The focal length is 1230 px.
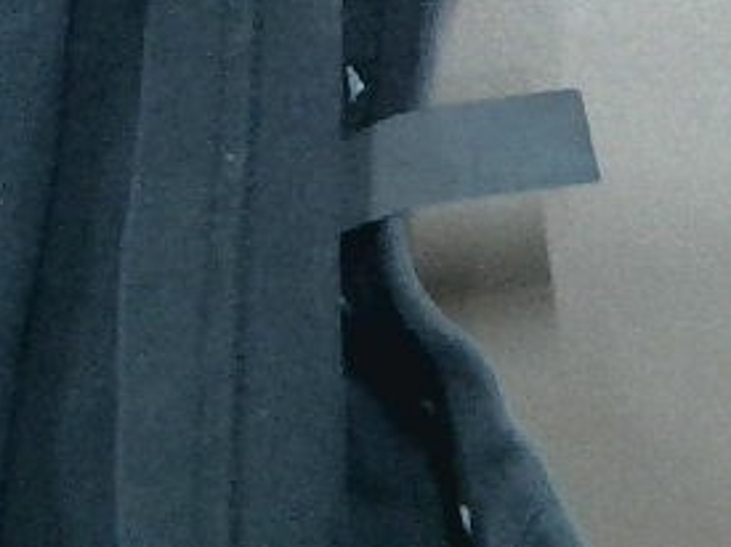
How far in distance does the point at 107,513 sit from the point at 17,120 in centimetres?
5.5

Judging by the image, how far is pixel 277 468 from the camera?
16.5cm

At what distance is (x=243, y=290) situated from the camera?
0.168 meters

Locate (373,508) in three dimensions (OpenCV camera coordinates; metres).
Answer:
(0.001, 0.035, 0.188)

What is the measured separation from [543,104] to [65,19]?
0.074 metres

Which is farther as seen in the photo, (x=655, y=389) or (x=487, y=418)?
(x=655, y=389)

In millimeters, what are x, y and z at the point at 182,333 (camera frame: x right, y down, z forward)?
(-24, 8, 167)

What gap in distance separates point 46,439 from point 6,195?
34mm

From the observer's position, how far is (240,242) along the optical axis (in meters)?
0.169

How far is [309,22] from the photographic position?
175mm

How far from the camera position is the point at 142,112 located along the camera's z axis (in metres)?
0.173

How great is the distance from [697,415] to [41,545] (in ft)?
0.340

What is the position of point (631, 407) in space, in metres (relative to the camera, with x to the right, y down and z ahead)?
(0.044, 0.022, 0.204)

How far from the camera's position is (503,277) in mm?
208

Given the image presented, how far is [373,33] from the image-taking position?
20.3cm

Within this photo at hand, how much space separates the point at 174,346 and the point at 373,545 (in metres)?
0.045

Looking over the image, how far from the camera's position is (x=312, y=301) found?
169 millimetres

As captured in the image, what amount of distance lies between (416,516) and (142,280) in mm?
55

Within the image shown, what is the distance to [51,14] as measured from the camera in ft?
0.574
